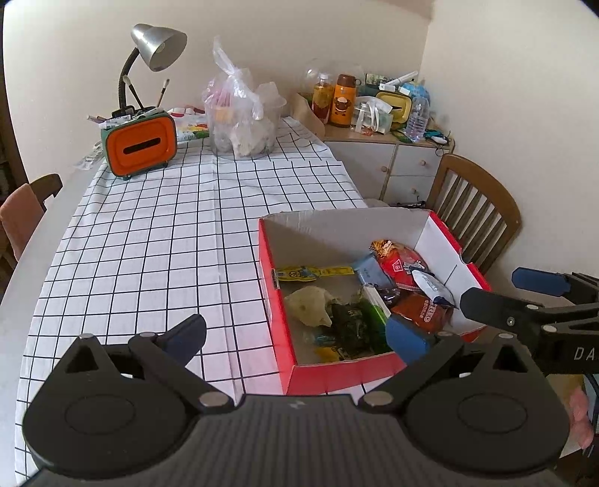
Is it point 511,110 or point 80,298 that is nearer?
point 80,298

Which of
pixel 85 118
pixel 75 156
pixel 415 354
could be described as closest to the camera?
pixel 415 354

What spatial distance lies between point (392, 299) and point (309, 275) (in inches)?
5.06

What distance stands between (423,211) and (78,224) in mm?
684

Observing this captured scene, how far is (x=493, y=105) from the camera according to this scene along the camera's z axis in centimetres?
72.6

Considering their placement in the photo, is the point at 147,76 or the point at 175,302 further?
the point at 147,76

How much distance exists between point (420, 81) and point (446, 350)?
139.9 centimetres

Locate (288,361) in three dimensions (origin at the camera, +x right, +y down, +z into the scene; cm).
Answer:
(-0.8, 10.4, 24.4)

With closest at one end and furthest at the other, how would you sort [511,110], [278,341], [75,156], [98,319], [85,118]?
[278,341]
[98,319]
[511,110]
[85,118]
[75,156]

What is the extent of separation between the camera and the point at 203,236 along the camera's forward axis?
488 mm

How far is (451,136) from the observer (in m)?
0.992

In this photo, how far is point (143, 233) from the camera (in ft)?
1.560

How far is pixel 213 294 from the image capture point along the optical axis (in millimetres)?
399

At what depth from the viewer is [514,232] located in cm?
69.5

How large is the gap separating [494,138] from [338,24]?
742mm

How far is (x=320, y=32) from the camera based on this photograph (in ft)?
2.792

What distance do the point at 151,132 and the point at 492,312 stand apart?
727mm

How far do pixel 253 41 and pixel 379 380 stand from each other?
1099 millimetres

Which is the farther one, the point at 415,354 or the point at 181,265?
the point at 181,265

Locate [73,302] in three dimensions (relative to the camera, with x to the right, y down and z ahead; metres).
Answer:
(-0.364, 0.086, 0.342)

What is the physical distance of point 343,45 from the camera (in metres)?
0.909

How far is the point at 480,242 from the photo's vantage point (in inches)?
34.59

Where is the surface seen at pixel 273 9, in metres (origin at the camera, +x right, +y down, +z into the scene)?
(-0.089, -0.886, 0.747)
